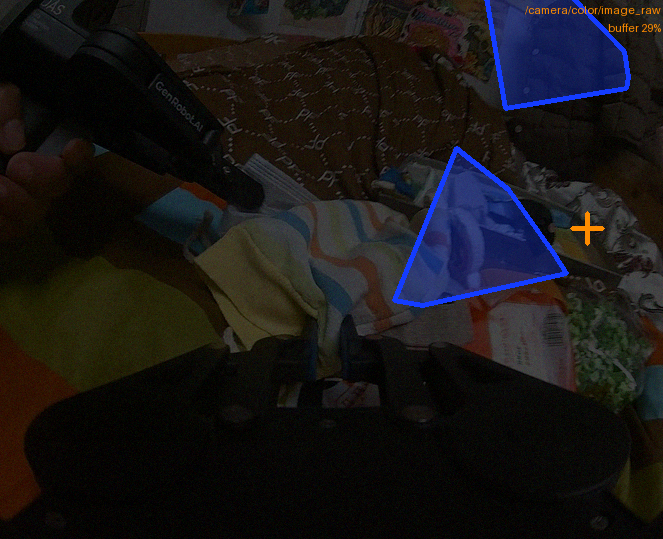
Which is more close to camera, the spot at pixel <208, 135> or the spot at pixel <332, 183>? The spot at pixel <208, 135>.
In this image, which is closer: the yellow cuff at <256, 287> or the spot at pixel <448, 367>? The spot at pixel <448, 367>.
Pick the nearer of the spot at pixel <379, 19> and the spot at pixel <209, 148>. The spot at pixel <209, 148>.
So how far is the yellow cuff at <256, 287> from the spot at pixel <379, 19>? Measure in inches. 46.9 in.
